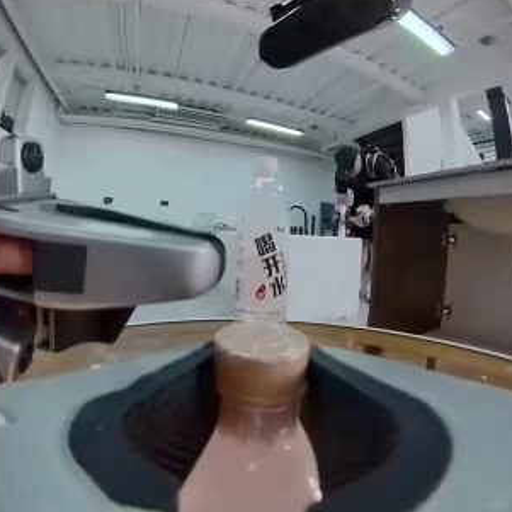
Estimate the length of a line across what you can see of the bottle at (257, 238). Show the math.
True span: about 5.1 cm
Edge pixels: (239, 238), (285, 240)
Span in the image = sqrt((285 - 239)^2 + (240 - 238)^2) = 46 px
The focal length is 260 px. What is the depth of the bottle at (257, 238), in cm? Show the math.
Depth = focal length * true span / span in the image = 260 * 5.1 / 46 = 28.8 cm
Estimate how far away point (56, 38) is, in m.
2.530
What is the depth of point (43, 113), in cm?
346.1
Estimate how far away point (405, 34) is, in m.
2.445
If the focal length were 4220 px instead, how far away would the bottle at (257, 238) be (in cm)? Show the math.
Depth = focal length * true span / span in the image = 4220 * 5.1 / 46 = 467.9 cm
